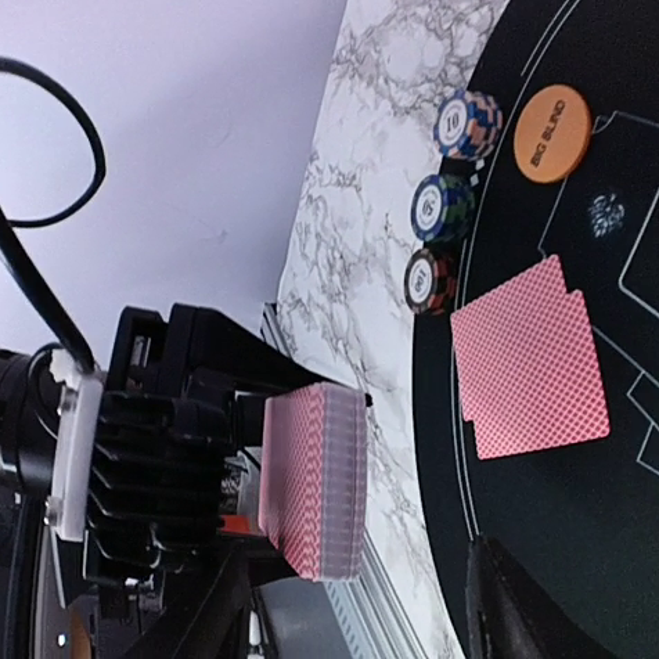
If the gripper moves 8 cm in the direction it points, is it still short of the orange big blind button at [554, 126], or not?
Yes.
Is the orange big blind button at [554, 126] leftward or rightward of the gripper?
right
